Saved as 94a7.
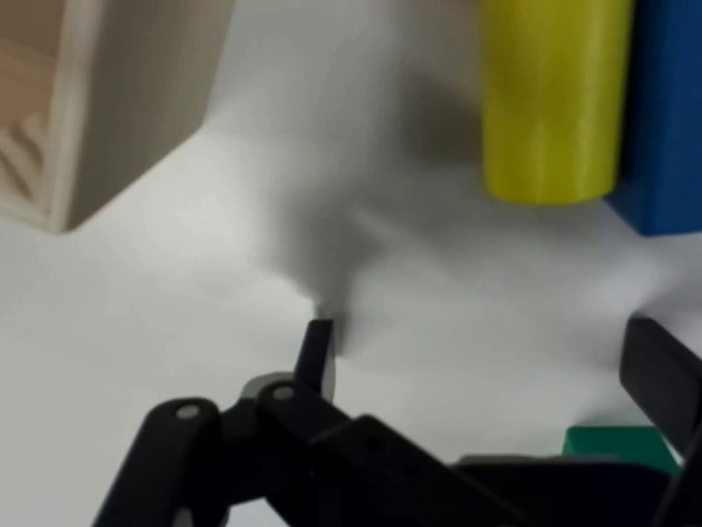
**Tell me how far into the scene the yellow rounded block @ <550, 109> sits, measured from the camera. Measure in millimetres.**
98 mm

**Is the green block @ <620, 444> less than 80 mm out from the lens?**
no

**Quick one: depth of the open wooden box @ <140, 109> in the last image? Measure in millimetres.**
95 mm

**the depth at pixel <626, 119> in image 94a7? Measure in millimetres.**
103 mm

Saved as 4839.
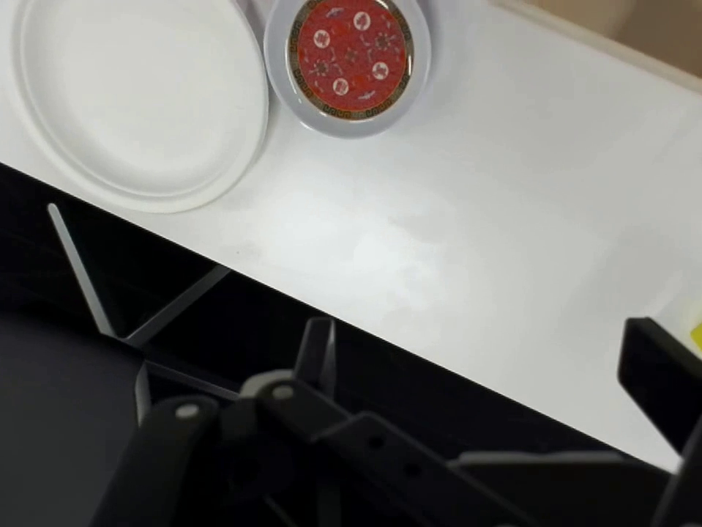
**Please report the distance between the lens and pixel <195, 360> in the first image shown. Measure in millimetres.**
171 mm

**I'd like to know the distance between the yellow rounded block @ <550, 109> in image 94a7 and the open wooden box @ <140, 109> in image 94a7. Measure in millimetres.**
73 mm

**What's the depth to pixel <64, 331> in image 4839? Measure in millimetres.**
730 mm

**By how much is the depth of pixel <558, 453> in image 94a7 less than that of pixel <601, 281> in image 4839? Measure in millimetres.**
143 mm

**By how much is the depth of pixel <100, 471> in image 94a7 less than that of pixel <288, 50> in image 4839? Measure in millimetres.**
88 mm

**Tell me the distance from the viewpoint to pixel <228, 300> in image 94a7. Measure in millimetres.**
159 mm

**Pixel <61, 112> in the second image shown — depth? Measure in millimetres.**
323 mm

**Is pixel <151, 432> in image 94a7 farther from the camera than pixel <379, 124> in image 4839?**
no

